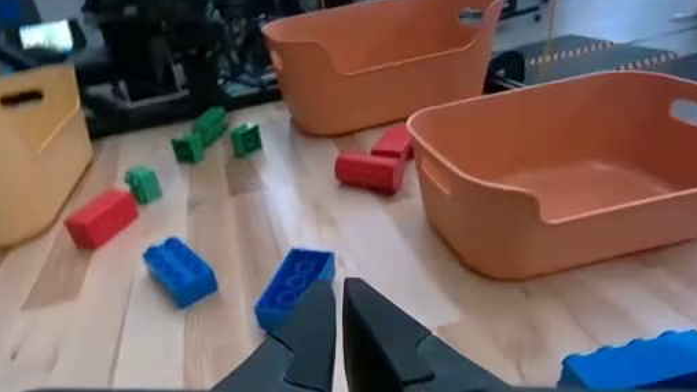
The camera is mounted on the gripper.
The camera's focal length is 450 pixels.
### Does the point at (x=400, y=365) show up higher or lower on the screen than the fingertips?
The point at (x=400, y=365) is lower in the camera image.

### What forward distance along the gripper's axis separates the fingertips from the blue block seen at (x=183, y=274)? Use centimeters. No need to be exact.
About 19 centimeters along the axis.

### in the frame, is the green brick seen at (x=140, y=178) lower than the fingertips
No.

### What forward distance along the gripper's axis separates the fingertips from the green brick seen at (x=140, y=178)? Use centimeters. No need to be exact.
About 35 centimeters along the axis.

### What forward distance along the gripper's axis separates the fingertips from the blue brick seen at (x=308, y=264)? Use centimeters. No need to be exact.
About 18 centimeters along the axis.

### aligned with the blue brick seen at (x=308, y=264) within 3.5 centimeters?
No.

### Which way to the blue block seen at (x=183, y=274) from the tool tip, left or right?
That's left.

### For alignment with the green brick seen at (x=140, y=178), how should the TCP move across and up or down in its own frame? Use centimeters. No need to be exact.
Move the gripper 17 centimeters left and 6 centimeters down.

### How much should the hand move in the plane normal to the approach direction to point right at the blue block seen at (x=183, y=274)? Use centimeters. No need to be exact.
The alignment correction needed for the blue block seen at (x=183, y=274) in the gripper's frame is 9 centimeters left and 9 centimeters down.

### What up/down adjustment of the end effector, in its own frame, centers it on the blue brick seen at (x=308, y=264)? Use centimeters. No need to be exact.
The up/down offset of the blue brick seen at (x=308, y=264) from the tool axis, in the gripper's own frame, is 8 centimeters down.

